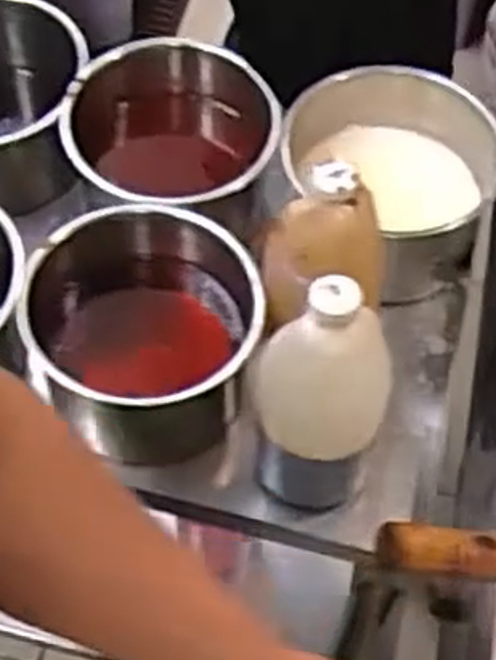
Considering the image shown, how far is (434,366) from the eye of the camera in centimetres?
90.8

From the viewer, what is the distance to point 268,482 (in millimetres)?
845

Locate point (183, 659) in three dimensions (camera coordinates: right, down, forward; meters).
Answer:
(-0.033, 0.168, 0.554)

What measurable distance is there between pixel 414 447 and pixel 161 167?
366 mm

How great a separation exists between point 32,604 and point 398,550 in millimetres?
274

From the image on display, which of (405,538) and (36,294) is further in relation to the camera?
(36,294)

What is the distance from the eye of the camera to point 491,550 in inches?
29.13

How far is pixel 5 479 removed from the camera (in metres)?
0.502

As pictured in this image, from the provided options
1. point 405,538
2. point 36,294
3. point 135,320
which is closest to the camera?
point 405,538

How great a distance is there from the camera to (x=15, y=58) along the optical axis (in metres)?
1.024

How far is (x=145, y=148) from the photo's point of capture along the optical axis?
1043mm

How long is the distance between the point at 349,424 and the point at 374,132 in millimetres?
347

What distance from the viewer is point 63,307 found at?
2.677ft

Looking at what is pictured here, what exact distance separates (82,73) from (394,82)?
0.268 meters

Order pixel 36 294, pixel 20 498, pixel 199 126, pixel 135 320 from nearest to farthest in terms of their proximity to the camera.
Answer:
pixel 20 498, pixel 36 294, pixel 135 320, pixel 199 126

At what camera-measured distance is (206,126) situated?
1.006 m

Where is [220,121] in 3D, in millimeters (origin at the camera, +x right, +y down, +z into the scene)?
(-25, -189, 990)

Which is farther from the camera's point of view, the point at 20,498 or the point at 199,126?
the point at 199,126

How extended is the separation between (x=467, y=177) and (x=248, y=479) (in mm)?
345

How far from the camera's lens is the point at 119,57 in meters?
0.923

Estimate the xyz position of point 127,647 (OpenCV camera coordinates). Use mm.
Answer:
(-62, 162, 553)

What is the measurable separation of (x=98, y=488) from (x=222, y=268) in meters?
0.379
